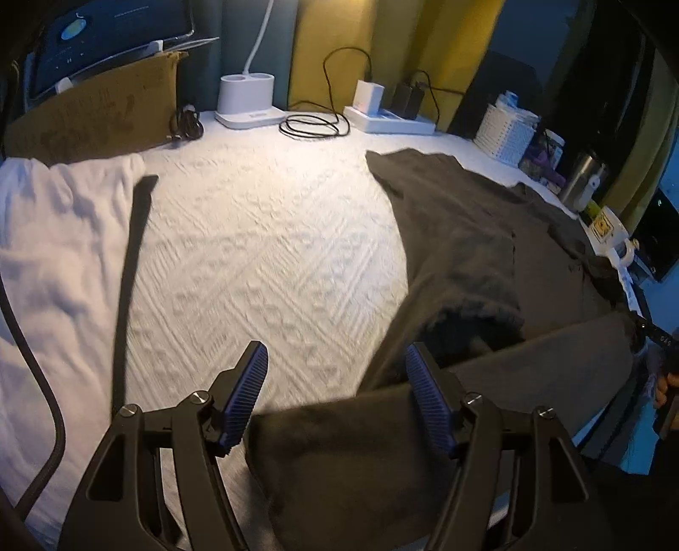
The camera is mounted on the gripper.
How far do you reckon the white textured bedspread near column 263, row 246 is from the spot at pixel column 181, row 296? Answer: Approx. 7.0 centimeters.
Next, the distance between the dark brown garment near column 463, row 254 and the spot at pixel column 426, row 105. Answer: Approx. 41.0 centimeters.
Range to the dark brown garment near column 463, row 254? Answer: Approx. 20.6 centimeters.
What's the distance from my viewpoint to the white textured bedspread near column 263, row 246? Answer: Approx. 18.6 centimeters.
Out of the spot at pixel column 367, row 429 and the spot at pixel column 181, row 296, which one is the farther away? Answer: The spot at pixel column 181, row 296.
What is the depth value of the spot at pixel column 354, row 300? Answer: Approx. 17.5 centimeters.
